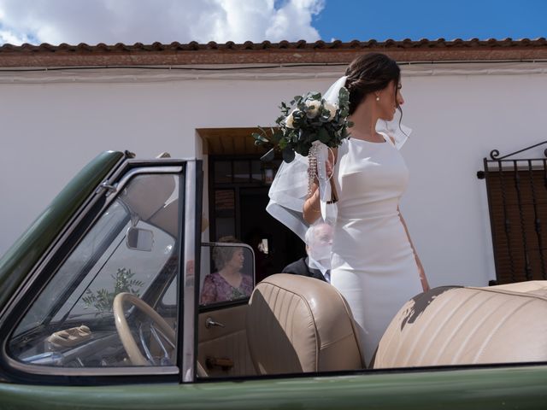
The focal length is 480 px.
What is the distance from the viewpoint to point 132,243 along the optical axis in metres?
1.33

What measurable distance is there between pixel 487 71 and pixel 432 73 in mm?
754

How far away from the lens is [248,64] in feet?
20.6

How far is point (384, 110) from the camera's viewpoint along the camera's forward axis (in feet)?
6.50

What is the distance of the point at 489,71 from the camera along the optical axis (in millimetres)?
6445

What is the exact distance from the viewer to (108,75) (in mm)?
6168

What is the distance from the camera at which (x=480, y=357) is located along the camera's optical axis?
1073 millimetres

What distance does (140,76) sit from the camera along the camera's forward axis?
6.21 m

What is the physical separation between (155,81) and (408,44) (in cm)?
328

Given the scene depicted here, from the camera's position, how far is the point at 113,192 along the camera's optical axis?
120 cm

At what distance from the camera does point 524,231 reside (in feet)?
20.8

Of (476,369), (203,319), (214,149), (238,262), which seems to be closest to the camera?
(476,369)

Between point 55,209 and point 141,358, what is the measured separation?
1.35 ft

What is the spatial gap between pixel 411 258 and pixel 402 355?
2.27 feet

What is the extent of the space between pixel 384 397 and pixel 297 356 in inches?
16.2

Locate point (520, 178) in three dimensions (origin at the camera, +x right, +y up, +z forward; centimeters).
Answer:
(340, 36, 656)

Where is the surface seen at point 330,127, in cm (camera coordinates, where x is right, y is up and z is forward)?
(20, 27, 164)

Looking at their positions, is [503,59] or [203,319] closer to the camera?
[203,319]

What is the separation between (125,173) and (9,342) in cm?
48

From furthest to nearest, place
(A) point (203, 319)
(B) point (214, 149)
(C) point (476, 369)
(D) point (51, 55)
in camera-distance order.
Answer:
(B) point (214, 149), (D) point (51, 55), (A) point (203, 319), (C) point (476, 369)

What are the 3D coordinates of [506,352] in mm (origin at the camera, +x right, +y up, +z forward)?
(508, -322, 1040)

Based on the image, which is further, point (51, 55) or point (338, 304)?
point (51, 55)
